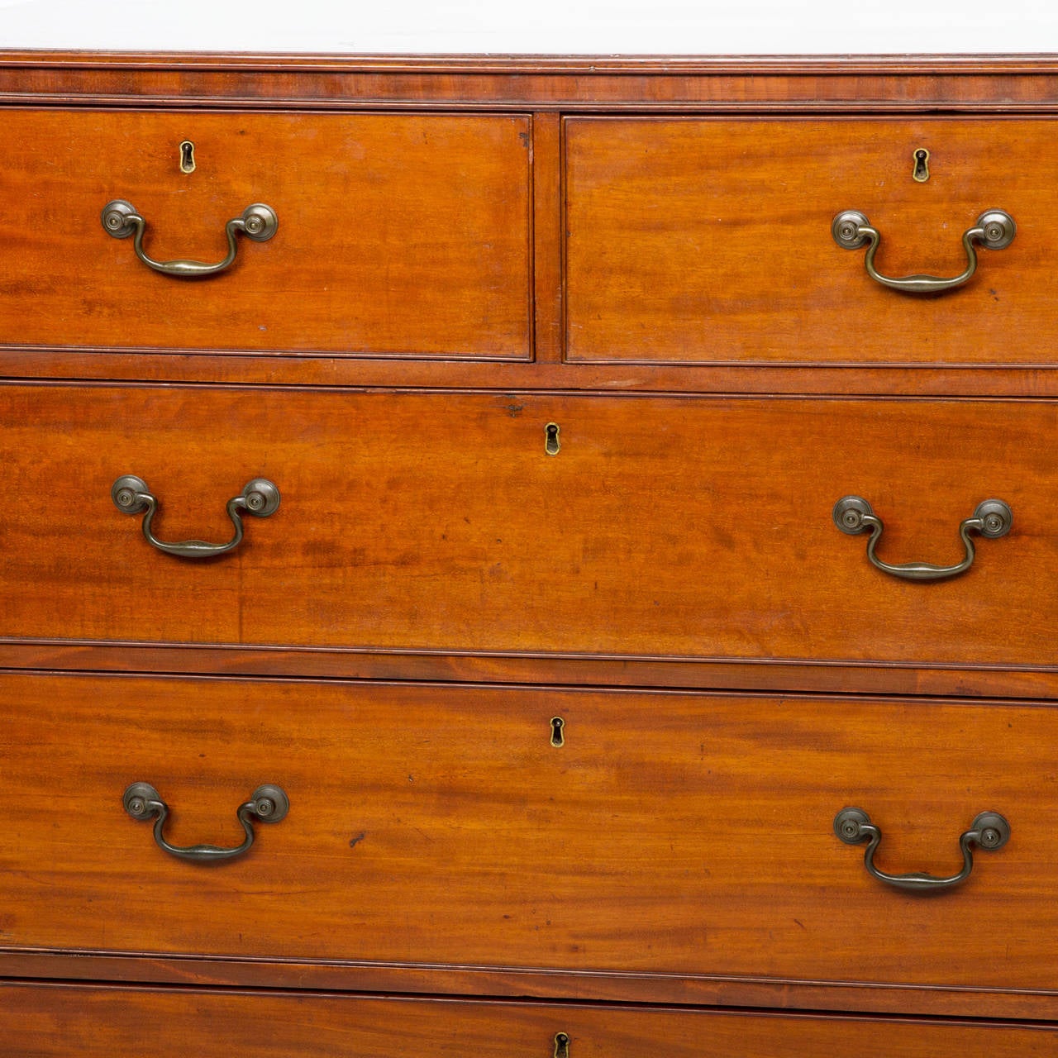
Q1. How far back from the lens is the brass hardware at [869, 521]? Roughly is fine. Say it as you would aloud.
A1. one hundred twenty-seven centimetres

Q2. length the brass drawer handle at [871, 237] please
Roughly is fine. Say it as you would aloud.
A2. eleven centimetres

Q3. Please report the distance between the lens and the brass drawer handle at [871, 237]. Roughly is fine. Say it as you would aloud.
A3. one hundred twenty-three centimetres

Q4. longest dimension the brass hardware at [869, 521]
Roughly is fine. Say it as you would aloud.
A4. eleven centimetres

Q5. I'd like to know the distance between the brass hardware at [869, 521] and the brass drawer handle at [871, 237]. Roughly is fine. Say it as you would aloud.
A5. nineteen centimetres

